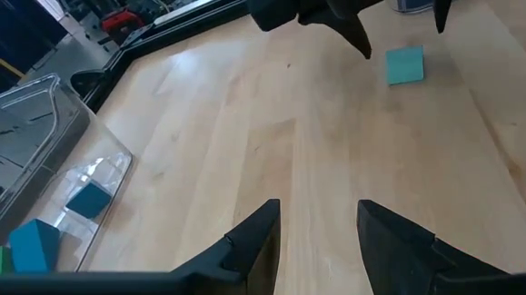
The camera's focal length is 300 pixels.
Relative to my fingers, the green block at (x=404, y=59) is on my right.
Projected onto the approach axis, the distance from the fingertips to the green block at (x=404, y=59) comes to 16.0 cm.
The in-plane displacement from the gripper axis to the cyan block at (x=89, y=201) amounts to 21.5 cm to the left and 7.6 cm down.
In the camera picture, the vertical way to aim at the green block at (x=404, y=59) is up.
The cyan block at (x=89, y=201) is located 28.2 cm from the end effector's fingertips.
